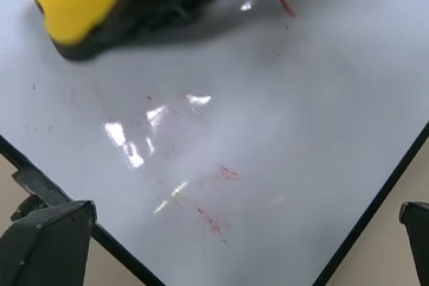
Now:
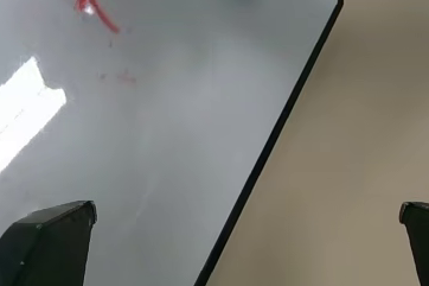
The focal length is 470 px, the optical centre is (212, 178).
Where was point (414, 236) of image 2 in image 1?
on the gripper
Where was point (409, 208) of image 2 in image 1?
on the gripper
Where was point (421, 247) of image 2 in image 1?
on the gripper
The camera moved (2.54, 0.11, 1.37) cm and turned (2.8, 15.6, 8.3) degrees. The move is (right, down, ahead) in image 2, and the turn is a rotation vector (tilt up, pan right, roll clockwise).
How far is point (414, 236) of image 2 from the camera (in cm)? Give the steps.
Same point in image 1: it moves with the camera, so can't triangulate
Depth ≈ 9.9 cm
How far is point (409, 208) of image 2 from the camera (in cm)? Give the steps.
Same point in image 1: it moves with the camera, so can't triangulate
Depth ≈ 10.1 cm
